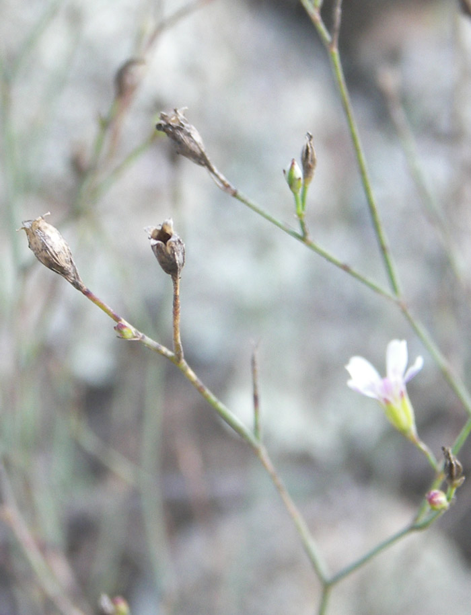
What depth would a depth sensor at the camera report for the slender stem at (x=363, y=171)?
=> 5.5 centimeters
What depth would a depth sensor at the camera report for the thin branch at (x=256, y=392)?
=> 5.4 centimeters
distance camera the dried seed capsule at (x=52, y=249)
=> 4.8 centimeters
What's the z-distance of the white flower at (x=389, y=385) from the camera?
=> 5.5 centimeters
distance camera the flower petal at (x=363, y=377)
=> 5.6 centimeters
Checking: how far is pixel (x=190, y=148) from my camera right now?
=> 5.3 centimeters
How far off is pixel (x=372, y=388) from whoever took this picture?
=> 5.5 centimeters
